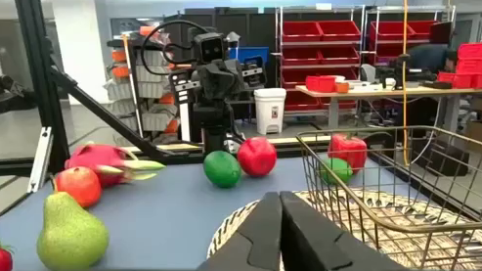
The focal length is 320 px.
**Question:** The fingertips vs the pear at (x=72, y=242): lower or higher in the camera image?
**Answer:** higher

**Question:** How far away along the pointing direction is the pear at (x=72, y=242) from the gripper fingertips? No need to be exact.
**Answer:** 20 centimeters

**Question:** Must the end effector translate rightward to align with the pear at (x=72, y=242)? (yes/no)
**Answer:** no

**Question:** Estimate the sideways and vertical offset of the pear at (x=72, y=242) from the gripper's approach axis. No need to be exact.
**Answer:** left 21 centimeters; down 17 centimeters

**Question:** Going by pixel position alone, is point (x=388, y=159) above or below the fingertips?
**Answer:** above

